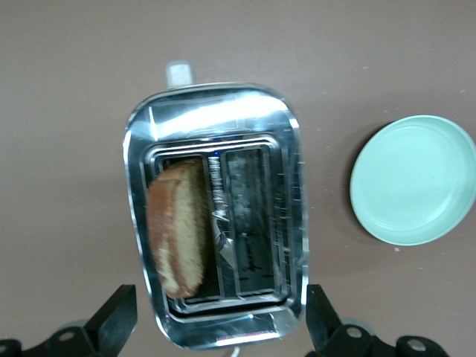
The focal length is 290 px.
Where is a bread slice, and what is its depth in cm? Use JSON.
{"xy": [177, 201], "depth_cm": 21.7}
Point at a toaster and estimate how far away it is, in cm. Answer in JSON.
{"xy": [240, 126], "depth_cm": 23.5}
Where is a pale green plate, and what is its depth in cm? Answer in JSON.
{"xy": [413, 178], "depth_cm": 44.0}
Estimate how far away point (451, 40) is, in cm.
41.1
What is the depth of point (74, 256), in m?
0.435
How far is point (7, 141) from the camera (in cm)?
39.6
